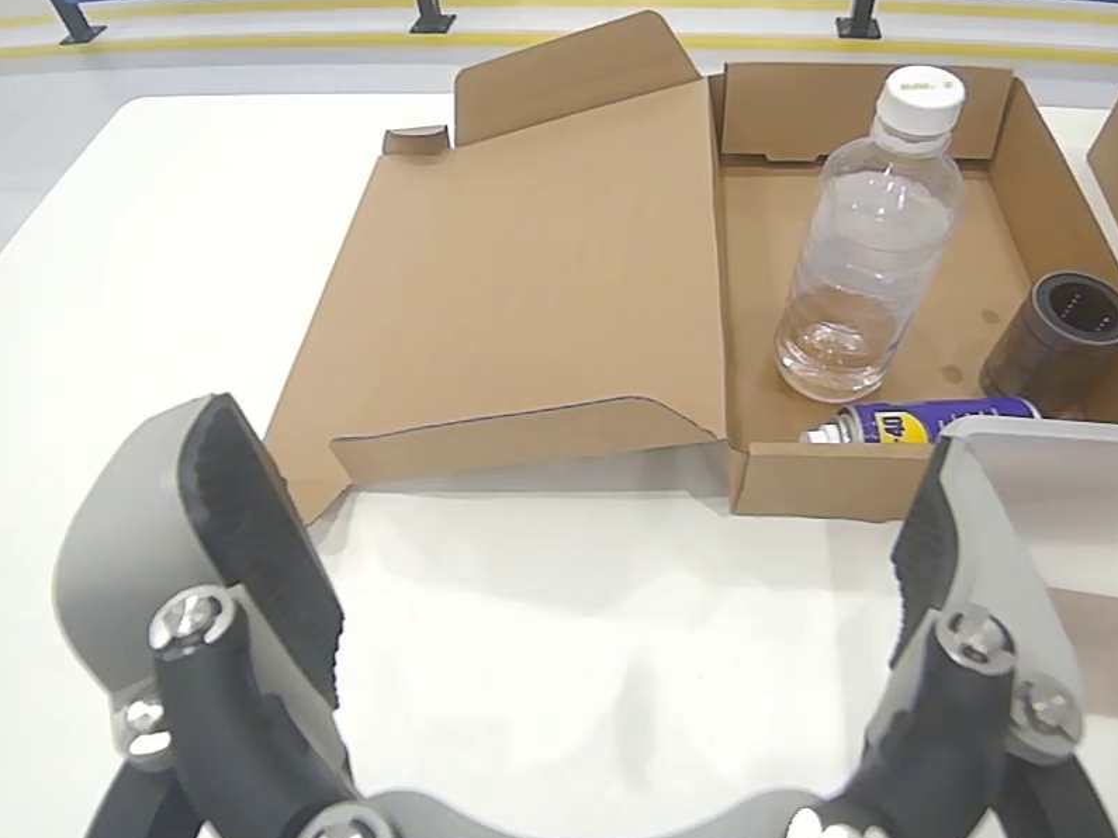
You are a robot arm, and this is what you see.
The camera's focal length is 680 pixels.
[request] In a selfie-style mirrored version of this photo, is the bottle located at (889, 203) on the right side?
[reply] no
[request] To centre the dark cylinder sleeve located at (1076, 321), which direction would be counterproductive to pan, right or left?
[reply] left
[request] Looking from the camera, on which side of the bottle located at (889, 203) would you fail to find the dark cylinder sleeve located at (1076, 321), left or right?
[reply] left
